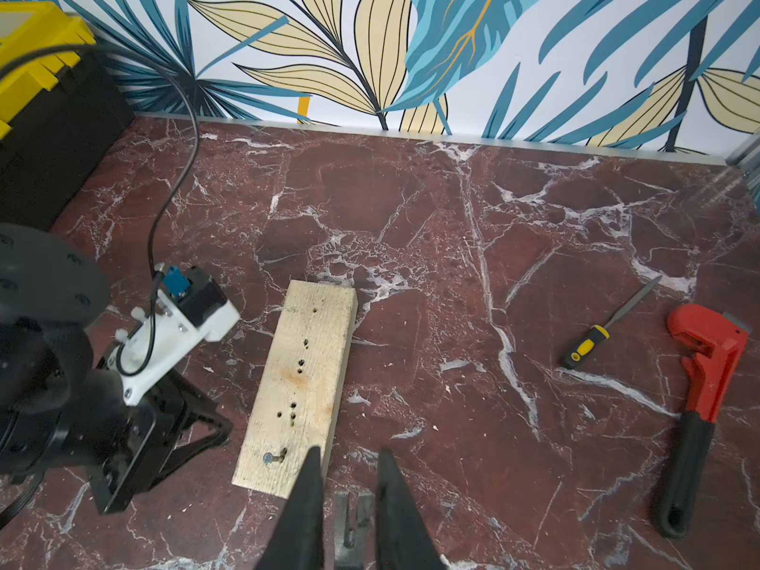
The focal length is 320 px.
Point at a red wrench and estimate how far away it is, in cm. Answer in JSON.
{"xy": [711, 333], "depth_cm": 32.8}
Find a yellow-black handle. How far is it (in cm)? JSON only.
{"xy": [597, 333], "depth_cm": 34.9}
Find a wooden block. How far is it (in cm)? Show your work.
Pixel: (296, 404)
Edge pixels: (261, 377), (339, 399)
Size in the image = √((339 − 261)² + (399 − 377)²) = 81 px
Physical size ≈ 8.4 cm
Distance from the camera = focal length × physical size / size in the image = 320 × 8.4 / 81 = 33.2 cm
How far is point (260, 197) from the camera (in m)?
0.505
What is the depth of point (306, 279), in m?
0.430
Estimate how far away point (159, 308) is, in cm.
24.1
